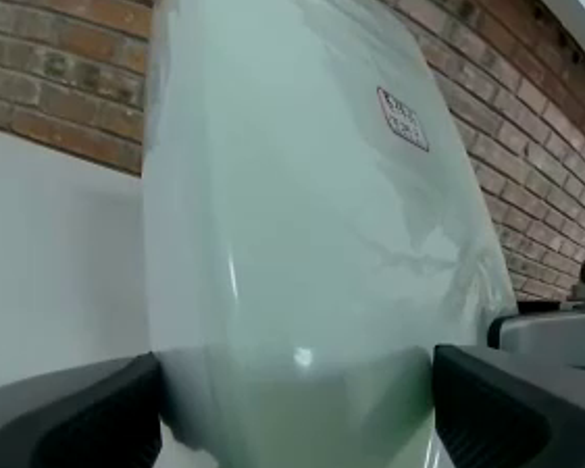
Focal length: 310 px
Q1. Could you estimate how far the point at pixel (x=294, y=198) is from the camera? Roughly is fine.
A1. Roughly 0.10 meters.

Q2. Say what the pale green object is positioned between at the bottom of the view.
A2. Two dark gripper fingers

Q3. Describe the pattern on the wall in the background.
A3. Rows of brown bricks

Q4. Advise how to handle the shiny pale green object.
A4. Hold it gently but securely from both sides, since its glossy surface may slip.

